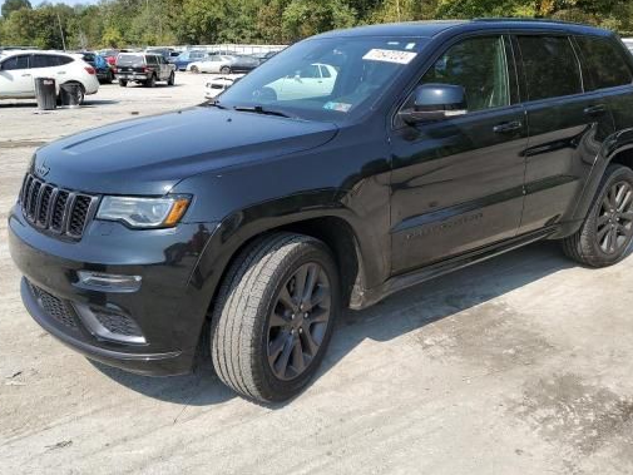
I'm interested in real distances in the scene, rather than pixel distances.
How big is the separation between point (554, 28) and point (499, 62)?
761mm

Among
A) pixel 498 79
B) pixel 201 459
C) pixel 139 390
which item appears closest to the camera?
pixel 201 459

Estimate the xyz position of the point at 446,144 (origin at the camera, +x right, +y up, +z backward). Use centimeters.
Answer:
(72, 51, -350)

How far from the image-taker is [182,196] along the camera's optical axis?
262cm

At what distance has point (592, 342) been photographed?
3.76 metres

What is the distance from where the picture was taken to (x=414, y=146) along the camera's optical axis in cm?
335

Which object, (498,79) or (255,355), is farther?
(498,79)

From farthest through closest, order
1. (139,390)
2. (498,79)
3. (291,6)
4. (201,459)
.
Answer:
(291,6), (498,79), (139,390), (201,459)

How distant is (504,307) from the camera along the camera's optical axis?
4.25 meters

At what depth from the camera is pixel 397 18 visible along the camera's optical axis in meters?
40.8

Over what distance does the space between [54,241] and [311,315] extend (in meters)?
1.23

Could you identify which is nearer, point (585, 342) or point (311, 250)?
point (311, 250)

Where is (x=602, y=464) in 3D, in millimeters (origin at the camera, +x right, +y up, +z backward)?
(1187, -941, -2680)

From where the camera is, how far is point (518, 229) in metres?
4.15

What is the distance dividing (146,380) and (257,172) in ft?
4.30

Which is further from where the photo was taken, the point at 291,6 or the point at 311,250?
the point at 291,6

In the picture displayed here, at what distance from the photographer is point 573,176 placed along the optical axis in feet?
14.5

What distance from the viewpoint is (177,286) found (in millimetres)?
2621

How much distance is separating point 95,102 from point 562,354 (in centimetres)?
1921

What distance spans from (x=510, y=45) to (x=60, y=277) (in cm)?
300

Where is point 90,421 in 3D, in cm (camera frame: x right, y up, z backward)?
(-103, -84, -296)

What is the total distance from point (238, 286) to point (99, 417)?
3.04 feet

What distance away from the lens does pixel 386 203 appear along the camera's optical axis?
326 centimetres
